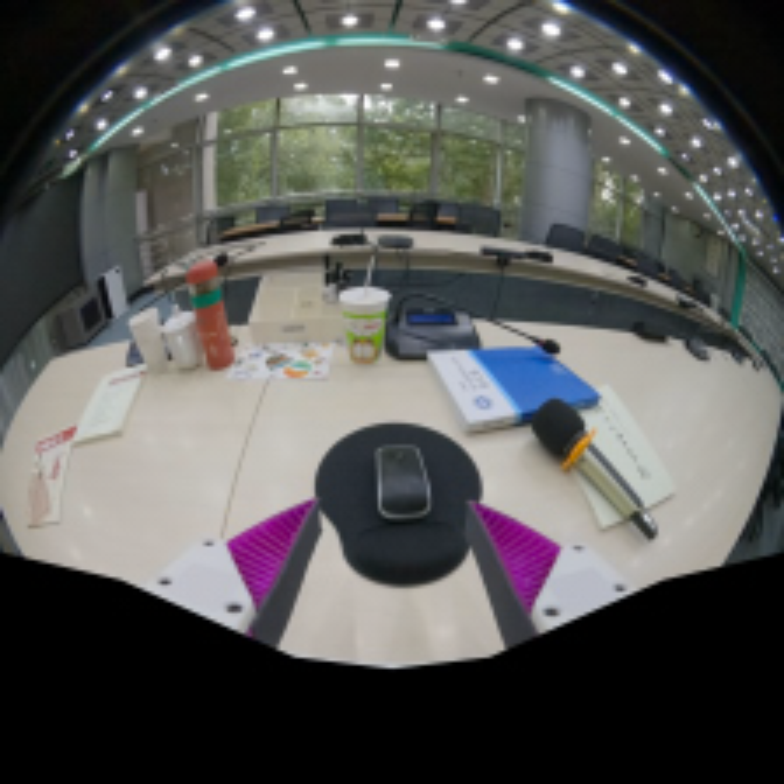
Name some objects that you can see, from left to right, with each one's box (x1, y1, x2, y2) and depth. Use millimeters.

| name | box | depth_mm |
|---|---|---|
| white bottle | [161, 304, 203, 371] | 498 |
| red bottle | [186, 259, 234, 371] | 460 |
| sticker sheet | [228, 343, 332, 382] | 597 |
| beige cardboard box | [248, 270, 343, 343] | 663 |
| black mouse pad | [315, 424, 483, 584] | 292 |
| green paper cup | [340, 287, 392, 364] | 508 |
| blue white book | [427, 346, 598, 430] | 508 |
| black microphone | [532, 399, 658, 539] | 384 |
| white paper sheet | [578, 385, 676, 528] | 423 |

